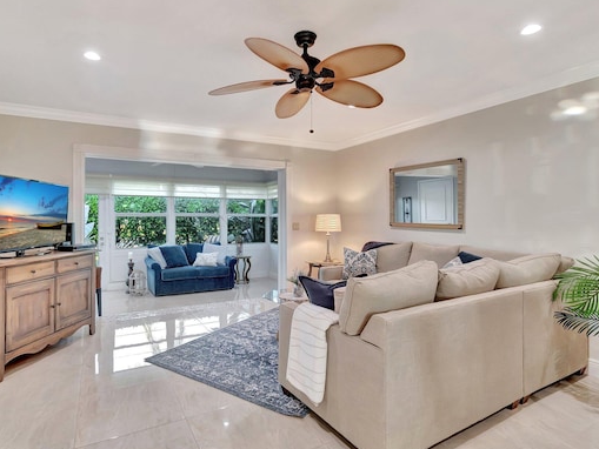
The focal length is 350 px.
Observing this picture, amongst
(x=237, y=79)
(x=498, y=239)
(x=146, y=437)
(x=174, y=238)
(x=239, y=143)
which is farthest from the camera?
(x=174, y=238)

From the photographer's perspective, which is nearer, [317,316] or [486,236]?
[317,316]

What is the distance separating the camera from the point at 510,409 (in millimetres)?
2412

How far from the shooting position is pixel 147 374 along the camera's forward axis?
2819 mm

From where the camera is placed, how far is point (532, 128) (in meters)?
3.46

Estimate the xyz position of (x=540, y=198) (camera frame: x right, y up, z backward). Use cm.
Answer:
(225, 25, -341)

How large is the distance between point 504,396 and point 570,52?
102 inches

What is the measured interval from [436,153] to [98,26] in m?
3.72

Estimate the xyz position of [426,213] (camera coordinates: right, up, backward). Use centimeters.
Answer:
(158, 14, -449)

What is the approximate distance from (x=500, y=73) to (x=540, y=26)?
777 millimetres

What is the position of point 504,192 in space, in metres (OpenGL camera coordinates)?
(2.08, 0.33, -3.70)

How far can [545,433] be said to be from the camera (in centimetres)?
218

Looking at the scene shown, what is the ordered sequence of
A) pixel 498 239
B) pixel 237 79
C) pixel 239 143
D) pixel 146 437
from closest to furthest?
pixel 146 437
pixel 237 79
pixel 498 239
pixel 239 143

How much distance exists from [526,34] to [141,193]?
6.24 meters

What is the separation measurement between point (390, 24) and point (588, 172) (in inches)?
86.1

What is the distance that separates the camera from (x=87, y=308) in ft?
12.1

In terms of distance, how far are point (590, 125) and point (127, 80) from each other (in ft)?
13.2

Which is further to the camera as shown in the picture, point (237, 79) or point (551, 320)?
point (237, 79)

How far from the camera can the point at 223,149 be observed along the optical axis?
4.94 meters

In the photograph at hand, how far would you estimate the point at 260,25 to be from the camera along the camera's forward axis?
2.24 m

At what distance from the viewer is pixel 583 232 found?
10.3ft

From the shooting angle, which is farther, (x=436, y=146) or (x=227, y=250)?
(x=227, y=250)

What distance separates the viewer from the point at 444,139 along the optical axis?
168 inches
